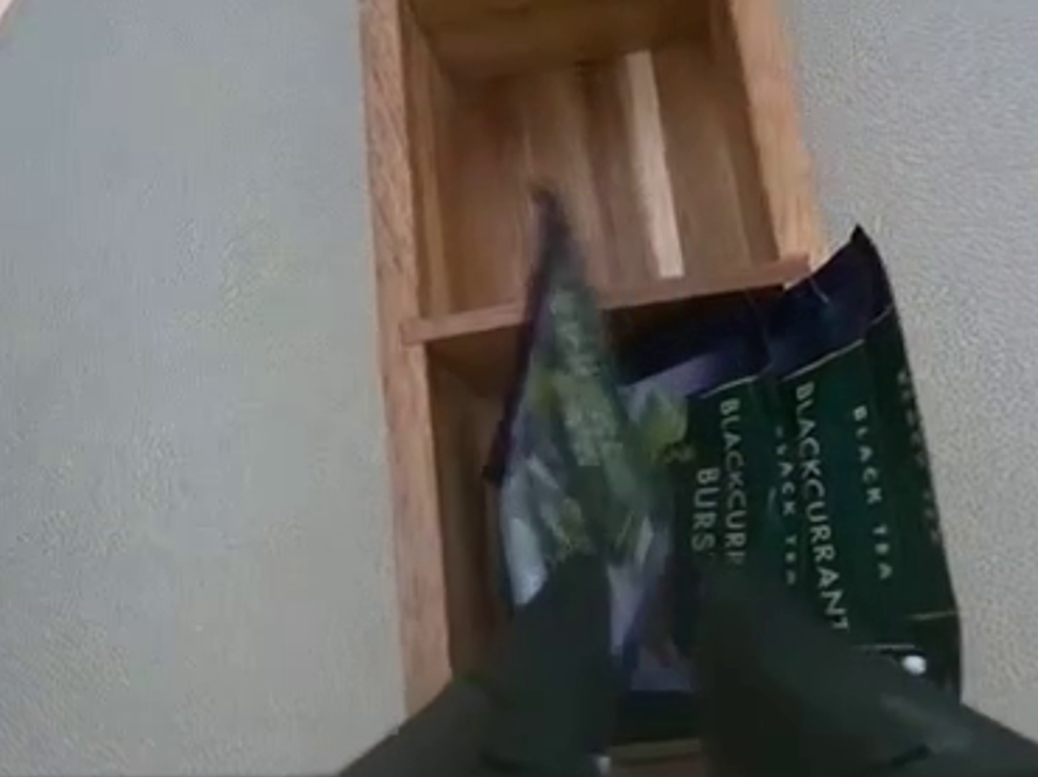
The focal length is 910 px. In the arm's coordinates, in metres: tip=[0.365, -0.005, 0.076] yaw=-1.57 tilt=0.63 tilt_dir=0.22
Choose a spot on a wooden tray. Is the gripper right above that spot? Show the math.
Wooden tray: pixel (573, 43)
Going straight down, the gripper lands at: (685, 626)
Error right in the image ≈ -0.019 m
Error up in the image ≈ 0.126 m
Image right, in the arm's axes = (cos(yaw), sin(yaw)) = (cos(-1.57), sin(-1.57)) = (0.001, -1.000)
Image up, in the arm's axes = (-sin(yaw), cos(yaw)) = (1.000, 0.001)
Move = error right × image right + error up × image up = -0.019 × (0.001, -1.000) + 0.126 × (1.000, 0.001) = (0.126, 0.019) m
Target = tip + move = (0.365, -0.005) + (0.126, 0.019) = (0.491, 0.014) m
Distance to move = √(0.126² + 0.019²) = 0.127 m
Lined up (within 0.02 m)? 0.127 ≥ 0.02, so no
